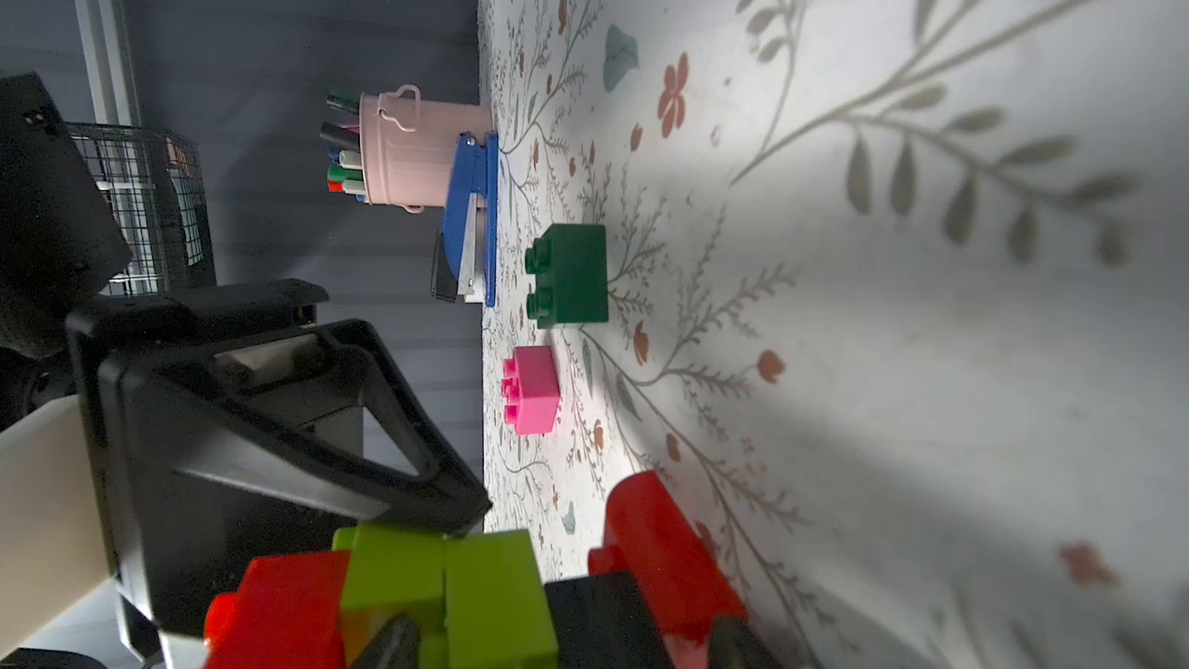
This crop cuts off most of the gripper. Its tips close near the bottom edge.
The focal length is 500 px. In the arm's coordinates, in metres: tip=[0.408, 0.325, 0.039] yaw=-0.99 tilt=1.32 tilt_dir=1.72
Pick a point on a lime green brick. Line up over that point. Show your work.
Lime green brick: pixel (498, 614)
Spot straight below the gripper: (575, 644)
Offset right in the picture: about -0.003 m
Offset up in the picture: about 0.005 m
Picture right, in the arm's axes = (cos(yaw), sin(yaw)) = (cos(-0.99), sin(-0.99)) = (0.549, -0.836)
Picture up, in the arm's axes = (-sin(yaw), cos(yaw)) = (0.836, 0.549)
Move = offset right * picture right + offset up * picture up = -0.003 * (0.549, -0.836) + 0.005 * (0.836, 0.549) = (0.003, 0.005) m
Goal = tip + move = (0.408, 0.325) + (0.003, 0.005) = (0.411, 0.330) m
Distance to move = sqrt(0.003^2 + 0.005^2) = 0.006 m
Lined up to begin with (within 0.02 m)? 0.006 < 0.02, so yes
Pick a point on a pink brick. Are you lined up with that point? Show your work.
Pink brick: pixel (528, 387)
Spot straight below the gripper: (575, 644)
Offset right in the picture: about -0.151 m
Offset up in the picture: about 0.031 m
Picture right, in the arm's axes = (cos(yaw), sin(yaw)) = (cos(-0.99), sin(-0.99)) = (0.549, -0.836)
Picture up, in the arm's axes = (-sin(yaw), cos(yaw)) = (0.836, 0.549)
Move = offset right * picture right + offset up * picture up = -0.151 * (0.549, -0.836) + 0.031 * (0.836, 0.549) = (-0.057, 0.143) m
Goal = tip + move = (0.408, 0.325) + (-0.057, 0.143) = (0.351, 0.468) m
Distance to move = sqrt((-0.057)^2 + 0.143^2) = 0.154 m
Lined up (within 0.02 m)? 0.154 >= 0.02, so no
